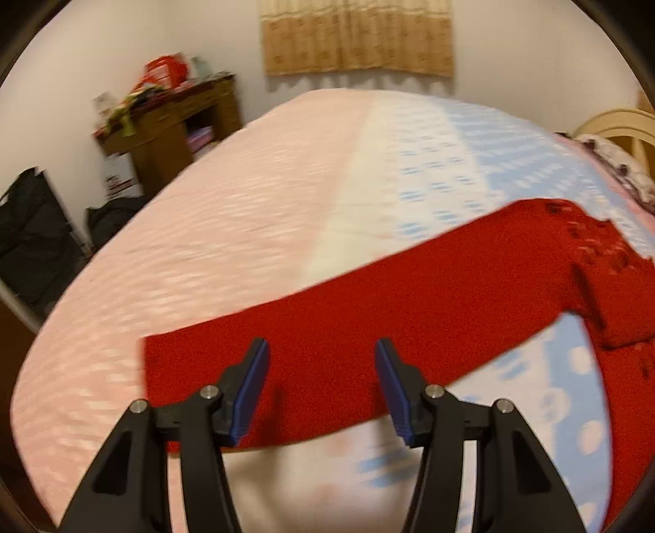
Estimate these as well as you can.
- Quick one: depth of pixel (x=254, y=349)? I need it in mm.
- Roughly 106 millimeters.
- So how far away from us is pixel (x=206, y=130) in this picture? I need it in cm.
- Roughly 148.9 centimeters.
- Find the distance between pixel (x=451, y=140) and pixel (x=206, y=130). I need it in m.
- Roughly 1.755 meters.
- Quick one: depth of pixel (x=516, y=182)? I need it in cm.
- Roughly 31.1 centimeters.
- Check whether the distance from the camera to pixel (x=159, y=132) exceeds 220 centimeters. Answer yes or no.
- No.
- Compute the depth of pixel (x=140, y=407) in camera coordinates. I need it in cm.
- Roughly 6.0 centimeters.
